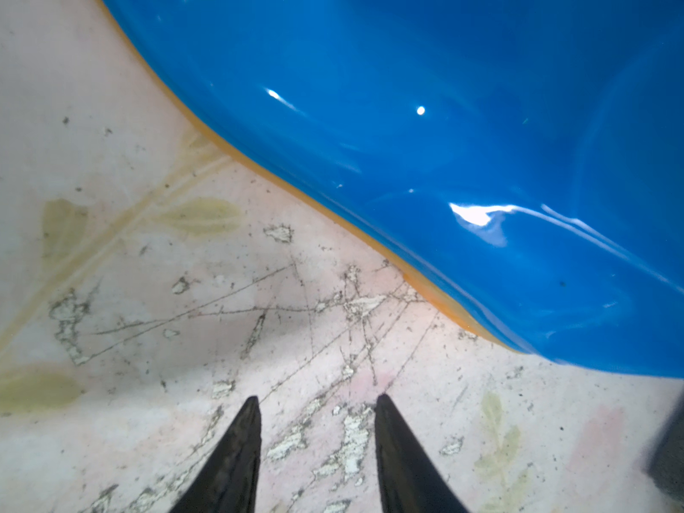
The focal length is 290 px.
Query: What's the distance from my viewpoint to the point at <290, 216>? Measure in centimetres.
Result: It's 11.2 centimetres away.
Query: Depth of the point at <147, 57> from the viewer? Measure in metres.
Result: Roughly 0.086 metres from the viewpoint.
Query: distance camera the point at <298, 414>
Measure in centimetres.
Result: Around 12.6 centimetres.
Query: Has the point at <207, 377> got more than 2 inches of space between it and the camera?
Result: yes
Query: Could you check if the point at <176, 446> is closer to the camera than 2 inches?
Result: no
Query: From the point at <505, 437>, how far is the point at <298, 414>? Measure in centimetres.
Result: It comes to 12.9 centimetres.
